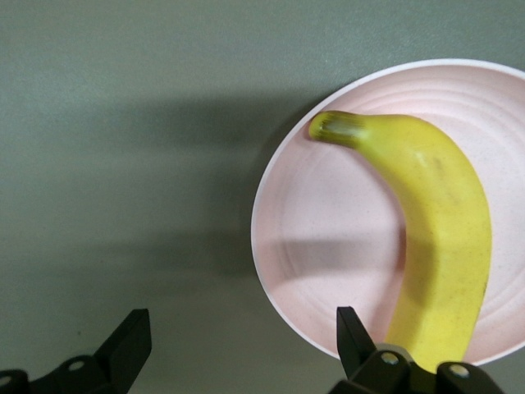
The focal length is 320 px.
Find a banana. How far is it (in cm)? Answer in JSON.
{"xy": [432, 180], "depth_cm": 15.8}
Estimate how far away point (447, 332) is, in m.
0.17
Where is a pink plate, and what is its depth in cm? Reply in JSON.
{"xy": [329, 226], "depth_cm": 21.0}
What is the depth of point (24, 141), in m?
0.22
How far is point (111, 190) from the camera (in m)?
0.23
